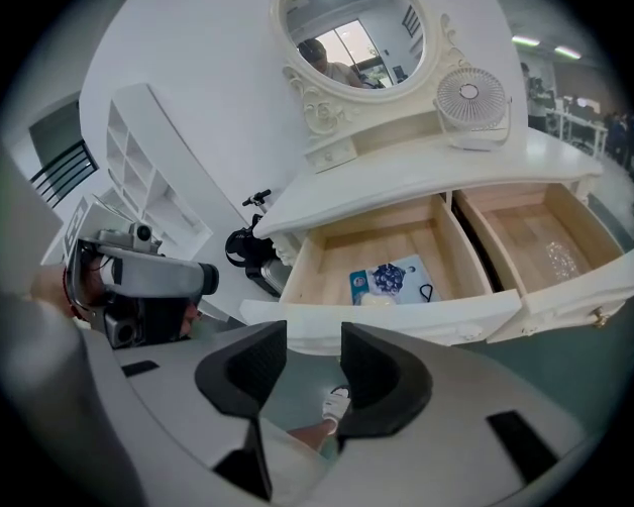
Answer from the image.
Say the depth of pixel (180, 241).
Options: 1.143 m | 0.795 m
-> 1.143 m
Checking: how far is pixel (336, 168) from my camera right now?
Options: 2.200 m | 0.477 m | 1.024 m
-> 0.477 m
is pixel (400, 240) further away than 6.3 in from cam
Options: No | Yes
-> Yes
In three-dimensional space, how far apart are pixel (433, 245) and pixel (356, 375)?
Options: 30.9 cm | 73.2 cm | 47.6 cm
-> 30.9 cm
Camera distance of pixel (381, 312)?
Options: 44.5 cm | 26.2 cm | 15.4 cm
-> 15.4 cm
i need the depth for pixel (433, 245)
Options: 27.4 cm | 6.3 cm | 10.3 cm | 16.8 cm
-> 27.4 cm
